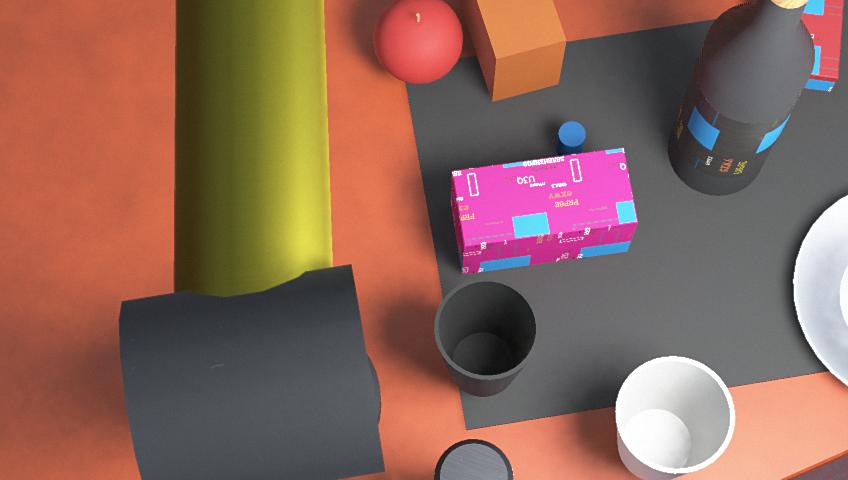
> the depth at the box located at (542,210)?
Approx. 4.1 ft
> Estimate the distance from the camera to the surface at (790,283).
Approx. 4.3 ft
> In this picture, how far from the camera is the surface at (562,135)?
Approx. 4.3 ft
> For this image, is the camera closer to the cup located at (486,334) or not, when compared with the surface at (295,467)? Return a boolean.
False
